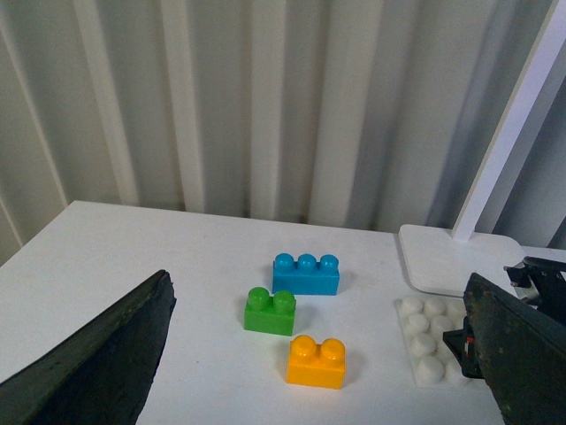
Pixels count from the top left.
> What's the minimum gripper opening that fits around the yellow block seen at (315, 365)? No need to be exact.
About 6 cm
> Where along the depth axis is the yellow block seen at (315, 365), counting from the camera? No need to be exact.
About 38 cm
